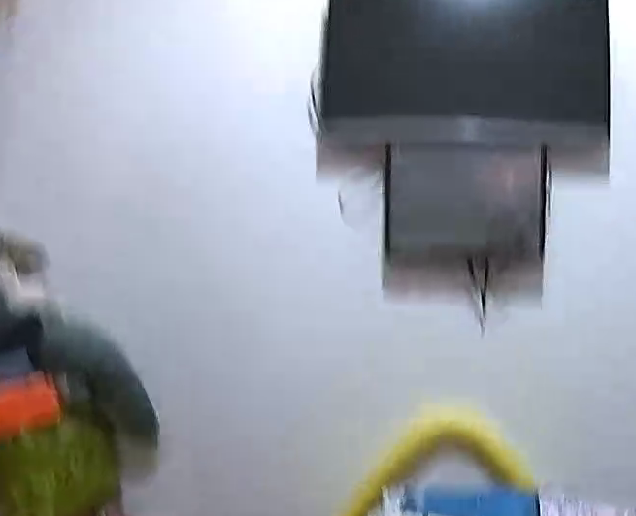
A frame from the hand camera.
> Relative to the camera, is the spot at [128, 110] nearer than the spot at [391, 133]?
no
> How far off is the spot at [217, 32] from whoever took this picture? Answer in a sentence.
The depth is 1.61 metres.
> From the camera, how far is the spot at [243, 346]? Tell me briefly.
About 1.61 metres.
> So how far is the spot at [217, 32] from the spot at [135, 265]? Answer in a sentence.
I'd say 0.68 metres.
